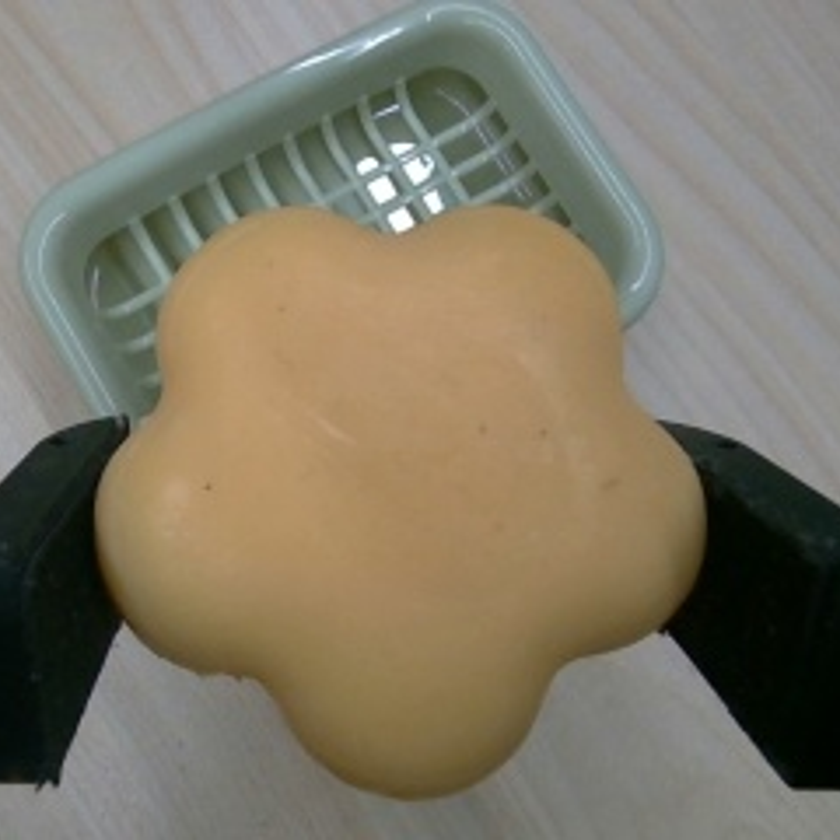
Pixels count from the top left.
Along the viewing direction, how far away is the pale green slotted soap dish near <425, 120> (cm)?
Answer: 17.6 centimetres
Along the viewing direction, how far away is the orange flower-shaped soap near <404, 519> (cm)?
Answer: 6.9 centimetres
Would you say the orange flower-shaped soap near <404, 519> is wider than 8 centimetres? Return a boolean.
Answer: false
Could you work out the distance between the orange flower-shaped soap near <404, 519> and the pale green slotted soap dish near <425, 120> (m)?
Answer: 0.134 metres
